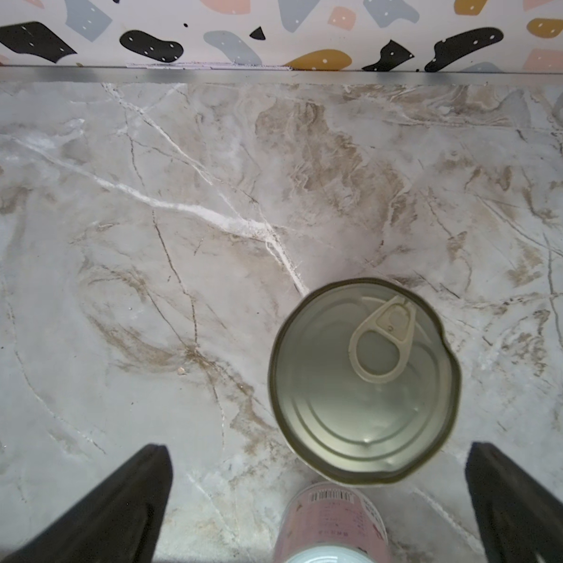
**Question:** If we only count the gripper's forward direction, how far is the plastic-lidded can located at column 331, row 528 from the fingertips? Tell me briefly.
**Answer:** Estimated 32 millimeters.

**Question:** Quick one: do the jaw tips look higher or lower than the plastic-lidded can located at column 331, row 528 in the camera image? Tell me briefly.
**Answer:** The jaw tips are higher in the camera image.

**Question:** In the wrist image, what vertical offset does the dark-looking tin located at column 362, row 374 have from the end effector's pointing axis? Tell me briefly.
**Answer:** It's 3 millimeters up.

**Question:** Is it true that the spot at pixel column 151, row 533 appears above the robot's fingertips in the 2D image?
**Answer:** No.

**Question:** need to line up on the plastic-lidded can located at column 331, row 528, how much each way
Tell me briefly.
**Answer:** About 5 millimeters right and 96 millimeters down.

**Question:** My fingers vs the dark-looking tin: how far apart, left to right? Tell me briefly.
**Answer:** Roughly 15 millimeters right for the dark-looking tin.

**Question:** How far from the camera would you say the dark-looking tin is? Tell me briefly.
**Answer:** I'd estimate 122 millimeters.

